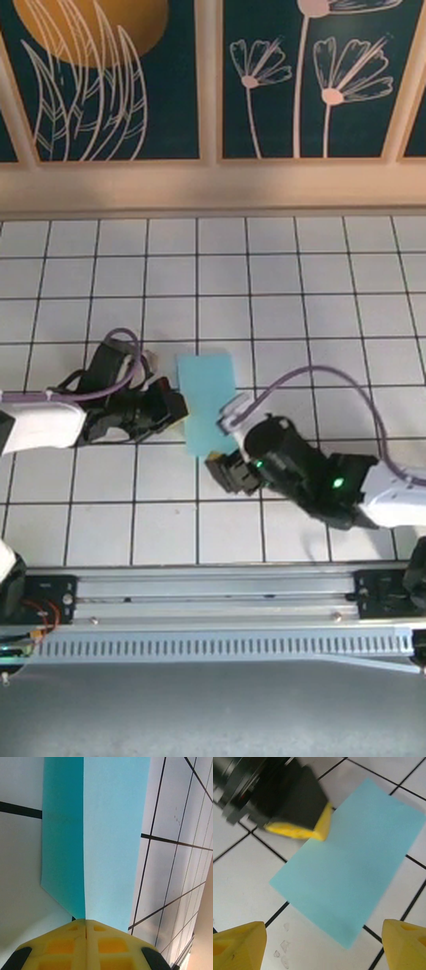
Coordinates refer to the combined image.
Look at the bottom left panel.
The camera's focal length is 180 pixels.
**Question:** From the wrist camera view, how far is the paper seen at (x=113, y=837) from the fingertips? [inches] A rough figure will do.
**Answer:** 3 inches

